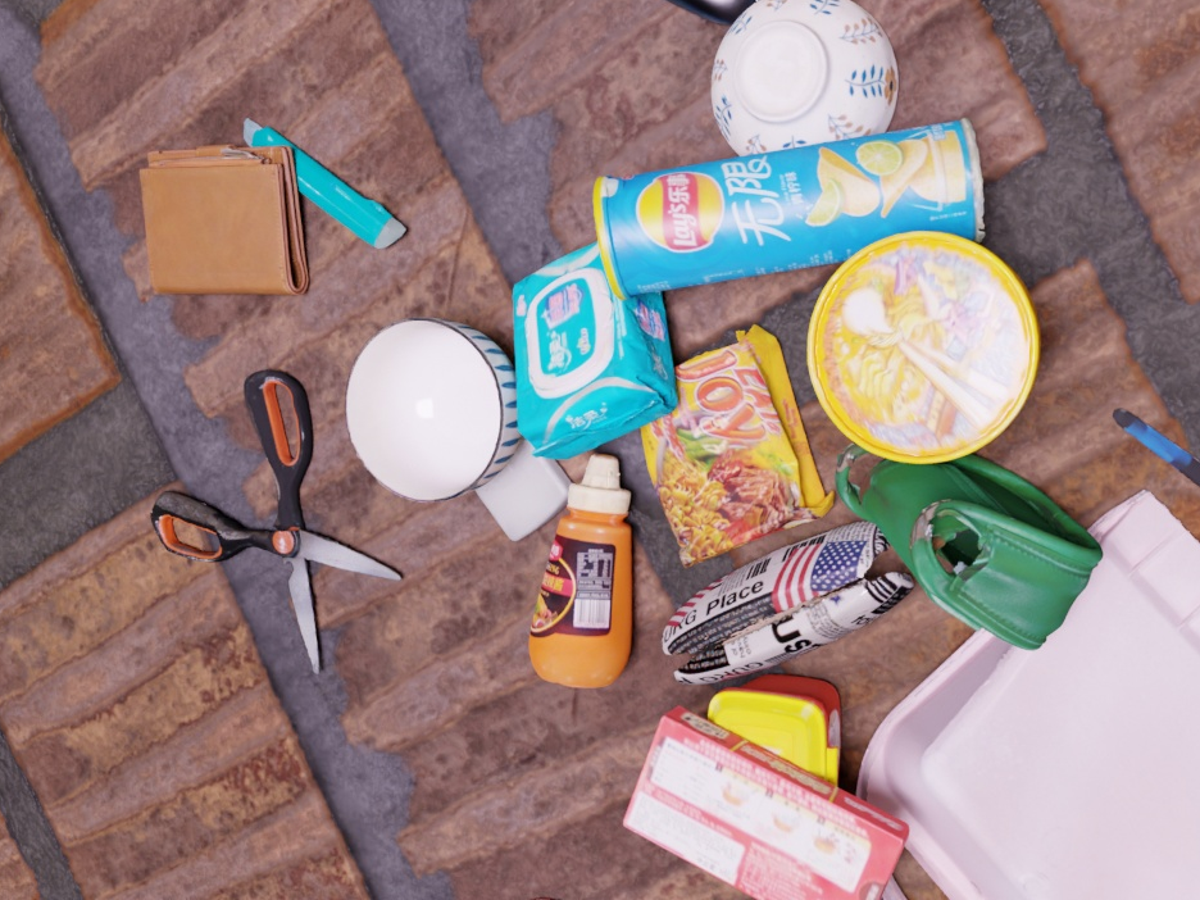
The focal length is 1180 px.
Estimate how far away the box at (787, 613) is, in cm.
72.3
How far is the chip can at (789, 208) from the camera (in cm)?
66.5
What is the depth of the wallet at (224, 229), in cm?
85.5
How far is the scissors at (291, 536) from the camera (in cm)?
87.6
